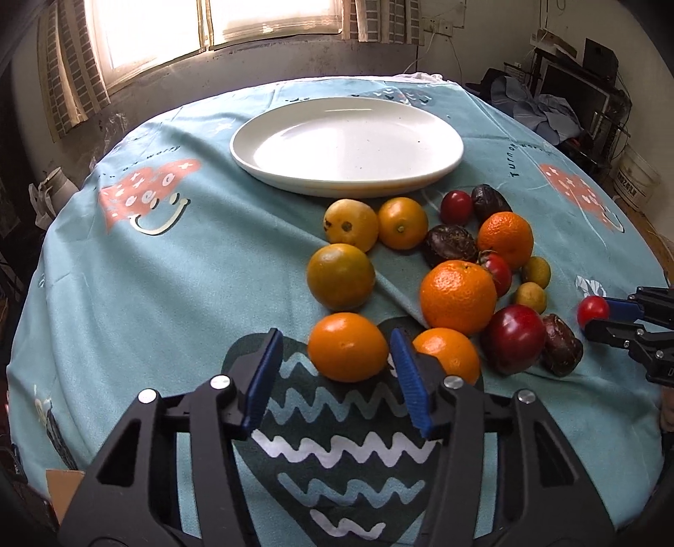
Q: Counting pixel columns from the left edge, does the orange fruit at (347, 348) sit in a higher-numbered column than the tomato at (457, 204)?
A: No.
Q: In the horizontal range covered by the orange fruit at (347, 348) and the tomato at (457, 204), is the tomato at (457, 204) at the left or right end?
A: Right.
